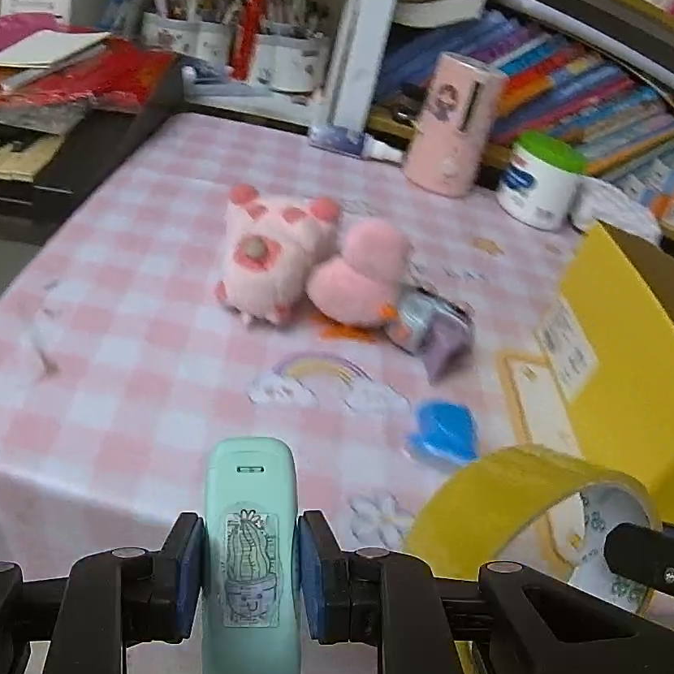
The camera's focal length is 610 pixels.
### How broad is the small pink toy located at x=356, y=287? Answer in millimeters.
Roughly 50 millimeters.

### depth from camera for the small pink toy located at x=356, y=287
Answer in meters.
Roughly 0.400 meters.

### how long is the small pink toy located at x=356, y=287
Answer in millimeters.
Roughly 75 millimeters.

